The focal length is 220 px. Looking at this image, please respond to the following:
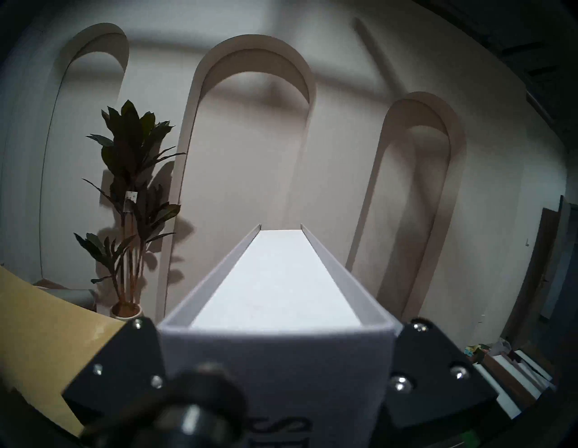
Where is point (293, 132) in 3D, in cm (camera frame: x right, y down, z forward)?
(7.6, -65.7, 157.1)

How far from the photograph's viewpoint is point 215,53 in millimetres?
1320

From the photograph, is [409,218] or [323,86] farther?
[409,218]

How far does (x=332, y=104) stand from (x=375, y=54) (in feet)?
1.64

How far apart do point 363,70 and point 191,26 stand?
3.886 feet

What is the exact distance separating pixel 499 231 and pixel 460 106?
116.3cm

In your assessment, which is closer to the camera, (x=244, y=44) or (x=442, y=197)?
(x=244, y=44)

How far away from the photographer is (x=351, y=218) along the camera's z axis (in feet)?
5.00

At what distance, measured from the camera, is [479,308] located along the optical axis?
1.78 metres

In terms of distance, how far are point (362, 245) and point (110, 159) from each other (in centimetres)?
181.5

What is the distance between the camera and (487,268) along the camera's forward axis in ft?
5.62

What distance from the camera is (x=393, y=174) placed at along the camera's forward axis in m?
1.70

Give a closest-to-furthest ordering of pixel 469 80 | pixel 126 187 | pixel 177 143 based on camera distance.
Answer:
pixel 126 187 < pixel 177 143 < pixel 469 80

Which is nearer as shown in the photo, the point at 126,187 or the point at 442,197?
the point at 126,187

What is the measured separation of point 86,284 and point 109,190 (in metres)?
0.90

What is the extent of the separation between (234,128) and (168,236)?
90.9cm

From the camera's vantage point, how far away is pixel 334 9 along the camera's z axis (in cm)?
126.3

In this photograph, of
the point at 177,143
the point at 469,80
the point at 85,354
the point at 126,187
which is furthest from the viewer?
the point at 469,80

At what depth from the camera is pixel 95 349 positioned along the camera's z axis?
1.518 feet

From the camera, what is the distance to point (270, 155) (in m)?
1.58

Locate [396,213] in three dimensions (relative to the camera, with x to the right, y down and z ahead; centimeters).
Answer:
(93.7, -7.4, 175.7)

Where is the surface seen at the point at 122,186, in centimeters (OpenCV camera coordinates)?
(-89.6, -20.2, 113.5)

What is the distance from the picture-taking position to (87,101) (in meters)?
1.36
